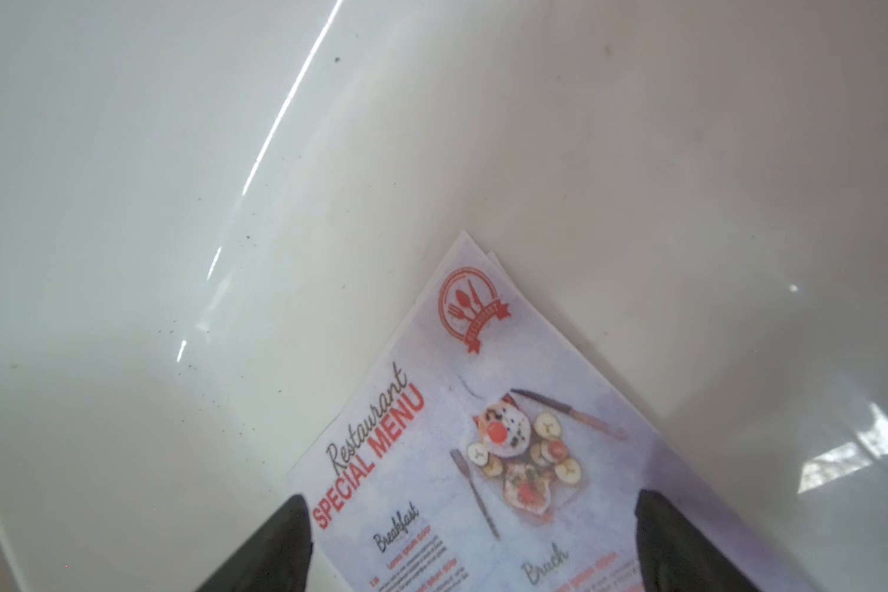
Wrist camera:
Question: How far to go forward till I'm level with the menu at (471, 480), in centimeters? Round it.
Answer: 3 centimeters

